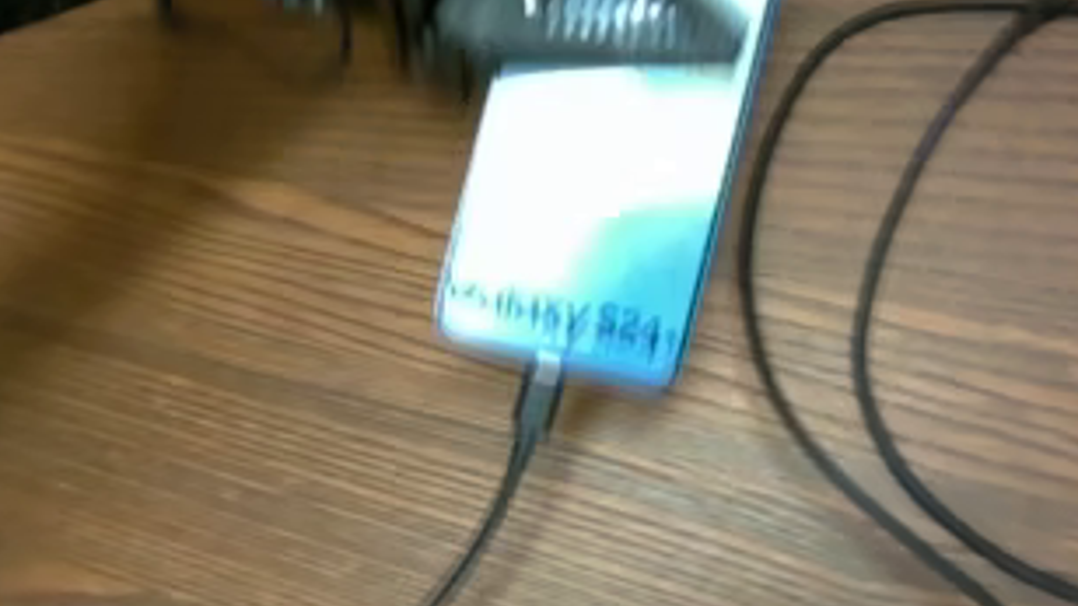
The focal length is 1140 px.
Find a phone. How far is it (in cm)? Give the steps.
Position in the image: (610, 145)
Endpoints: (496, 78), (740, 142)
Size in pixels = sqrt((740 - 496)^2 + (142 - 78)^2) = 252 px
Actual size ≈ 7.5 cm
Depth = focal length * actual size / size in pixels = 1140 * 7.5 / 252 = 33.9 cm
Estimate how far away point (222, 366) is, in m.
0.438
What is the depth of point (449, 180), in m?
0.429
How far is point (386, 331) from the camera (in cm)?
42.3
